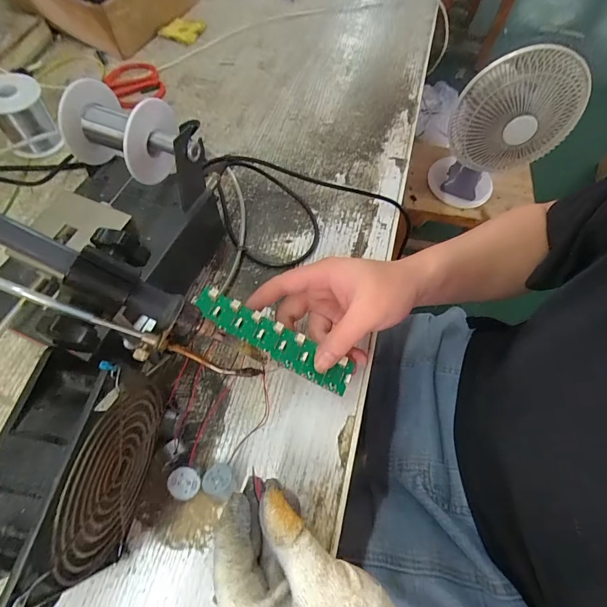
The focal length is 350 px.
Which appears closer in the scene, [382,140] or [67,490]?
[67,490]

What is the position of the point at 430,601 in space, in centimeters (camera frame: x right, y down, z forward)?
(11.3, 26.5, 31.3)

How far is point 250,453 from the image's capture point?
29.0 cm

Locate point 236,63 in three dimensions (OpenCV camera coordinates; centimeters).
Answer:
(-9.6, -34.2, 50.1)

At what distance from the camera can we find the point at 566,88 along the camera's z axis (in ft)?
1.842

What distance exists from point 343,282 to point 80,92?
0.259 meters

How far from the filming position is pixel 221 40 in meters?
0.504

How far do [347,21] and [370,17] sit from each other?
38 mm

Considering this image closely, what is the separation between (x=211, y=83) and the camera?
488 mm

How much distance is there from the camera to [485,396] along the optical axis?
38.5 cm

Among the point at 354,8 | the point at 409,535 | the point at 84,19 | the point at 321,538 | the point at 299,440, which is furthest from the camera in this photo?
the point at 354,8

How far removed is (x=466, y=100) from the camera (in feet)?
1.952

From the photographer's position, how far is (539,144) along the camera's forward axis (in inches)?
25.21

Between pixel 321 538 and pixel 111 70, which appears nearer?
pixel 321 538

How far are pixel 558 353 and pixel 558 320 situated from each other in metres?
0.031

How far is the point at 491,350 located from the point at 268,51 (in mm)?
510

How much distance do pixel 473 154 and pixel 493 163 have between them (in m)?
0.046

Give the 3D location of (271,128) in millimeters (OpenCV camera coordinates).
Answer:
(-41, -224, 450)

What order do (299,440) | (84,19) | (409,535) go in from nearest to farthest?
(299,440) < (409,535) < (84,19)

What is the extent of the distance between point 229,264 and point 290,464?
0.661ft

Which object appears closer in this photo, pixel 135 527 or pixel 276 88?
pixel 135 527

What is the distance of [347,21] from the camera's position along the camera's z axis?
0.544 m

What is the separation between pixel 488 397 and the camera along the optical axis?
381 mm
